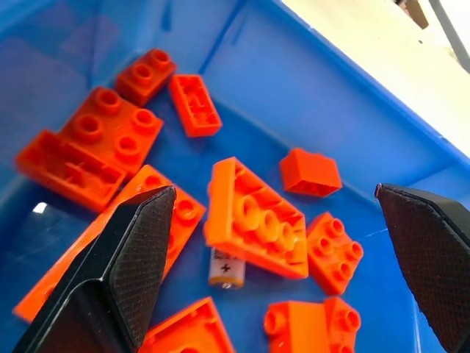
Measured across, the orange brick comes to 1.4 in.
A string stretched from the battery to the orange brick would measure 1.0 in.
